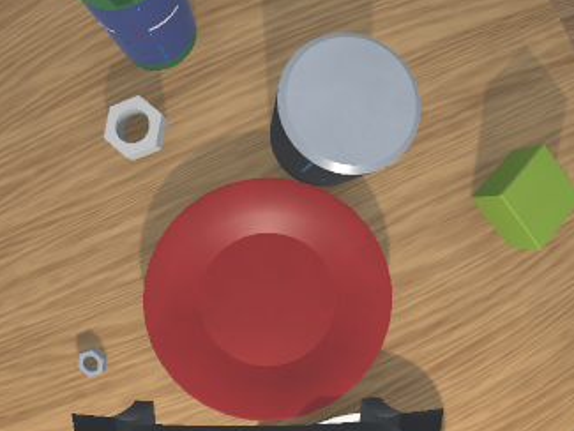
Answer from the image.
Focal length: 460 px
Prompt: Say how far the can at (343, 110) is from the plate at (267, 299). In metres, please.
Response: Measured point to point, the can at (343, 110) and the plate at (267, 299) are 0.157 m apart.

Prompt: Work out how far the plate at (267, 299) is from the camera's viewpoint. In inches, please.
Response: The plate at (267, 299) has a depth from the camera of 12.7 in.

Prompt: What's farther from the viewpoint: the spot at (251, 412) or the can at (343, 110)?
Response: Between the spot at (251, 412) and the can at (343, 110), the one lying at greater depth is the spot at (251, 412).

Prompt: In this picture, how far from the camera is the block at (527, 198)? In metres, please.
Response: The z-distance from the camera to the block at (527, 198) is 0.292 m.

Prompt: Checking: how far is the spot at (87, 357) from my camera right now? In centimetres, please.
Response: The depth of the spot at (87, 357) is 31.7 cm.

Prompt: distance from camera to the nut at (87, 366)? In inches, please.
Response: In camera coordinates, the nut at (87, 366) has a depth of 12.3 in.

